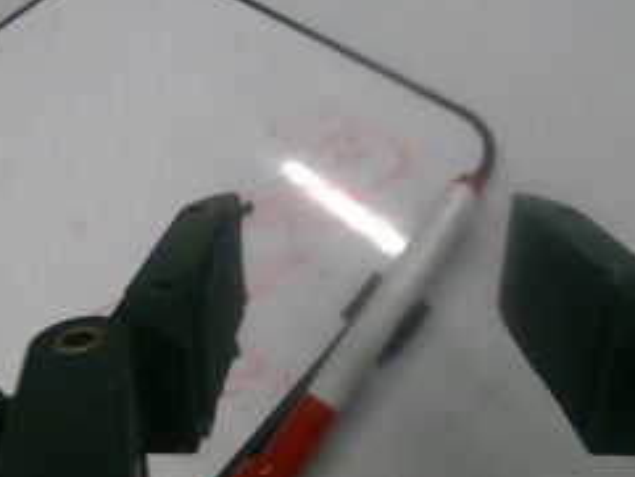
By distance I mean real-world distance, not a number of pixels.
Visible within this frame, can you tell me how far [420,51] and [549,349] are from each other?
0.483ft

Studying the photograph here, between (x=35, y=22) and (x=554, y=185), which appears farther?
(x=35, y=22)

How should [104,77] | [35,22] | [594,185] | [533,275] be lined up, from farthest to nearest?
[35,22], [104,77], [594,185], [533,275]

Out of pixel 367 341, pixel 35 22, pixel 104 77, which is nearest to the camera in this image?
pixel 367 341

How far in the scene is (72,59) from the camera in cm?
22.6

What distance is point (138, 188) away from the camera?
19.1 cm

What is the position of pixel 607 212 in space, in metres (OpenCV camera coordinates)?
(0.087, -0.008, 0.170)

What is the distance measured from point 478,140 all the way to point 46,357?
5.91 inches

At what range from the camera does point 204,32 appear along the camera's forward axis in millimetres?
225

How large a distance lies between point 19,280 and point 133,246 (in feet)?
0.12

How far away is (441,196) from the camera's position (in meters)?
0.17

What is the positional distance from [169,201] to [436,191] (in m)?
0.09

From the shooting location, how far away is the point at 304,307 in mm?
163

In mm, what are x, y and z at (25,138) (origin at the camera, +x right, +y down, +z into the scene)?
(-107, -37, 209)

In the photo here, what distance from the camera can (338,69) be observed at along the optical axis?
207 millimetres

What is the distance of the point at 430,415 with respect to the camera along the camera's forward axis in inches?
5.85

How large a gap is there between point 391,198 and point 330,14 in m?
0.09

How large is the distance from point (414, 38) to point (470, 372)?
128 millimetres

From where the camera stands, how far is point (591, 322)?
0.08 m

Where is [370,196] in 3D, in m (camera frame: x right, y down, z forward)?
(0.017, -0.013, 0.178)

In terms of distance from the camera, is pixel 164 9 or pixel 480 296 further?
pixel 164 9

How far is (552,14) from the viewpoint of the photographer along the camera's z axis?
21.2cm

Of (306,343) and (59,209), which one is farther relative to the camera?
(59,209)
